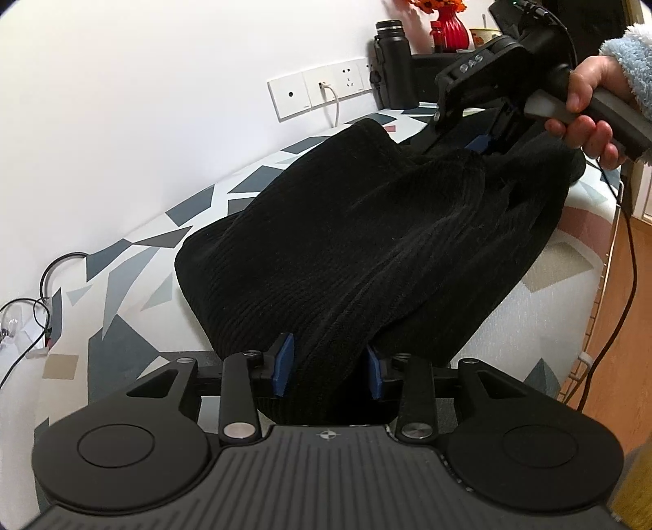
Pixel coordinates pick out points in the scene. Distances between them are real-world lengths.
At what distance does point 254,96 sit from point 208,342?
0.479 meters

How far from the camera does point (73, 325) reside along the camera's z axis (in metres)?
0.304

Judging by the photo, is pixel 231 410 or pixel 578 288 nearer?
pixel 231 410

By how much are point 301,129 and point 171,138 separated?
0.269 meters

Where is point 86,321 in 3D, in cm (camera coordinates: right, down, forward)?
(-32.3, 6.5, 30.3)

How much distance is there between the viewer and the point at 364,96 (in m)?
0.632

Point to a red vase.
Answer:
[452,27]

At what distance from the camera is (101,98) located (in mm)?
335

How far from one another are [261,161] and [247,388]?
55.8cm

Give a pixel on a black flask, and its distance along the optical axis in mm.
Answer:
(393, 61), 555 mm

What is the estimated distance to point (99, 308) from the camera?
31.8cm

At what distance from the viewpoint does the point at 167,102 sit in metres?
0.415

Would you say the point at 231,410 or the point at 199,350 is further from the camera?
the point at 199,350

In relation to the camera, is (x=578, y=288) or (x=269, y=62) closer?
(x=578, y=288)

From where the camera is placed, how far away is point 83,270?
0.420 meters

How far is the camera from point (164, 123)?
1.409 feet

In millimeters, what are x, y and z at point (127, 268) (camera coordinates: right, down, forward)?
(-297, -5, 375)

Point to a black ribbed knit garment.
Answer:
(366, 244)

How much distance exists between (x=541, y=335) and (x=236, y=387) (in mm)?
190

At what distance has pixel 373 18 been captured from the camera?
1.792 feet
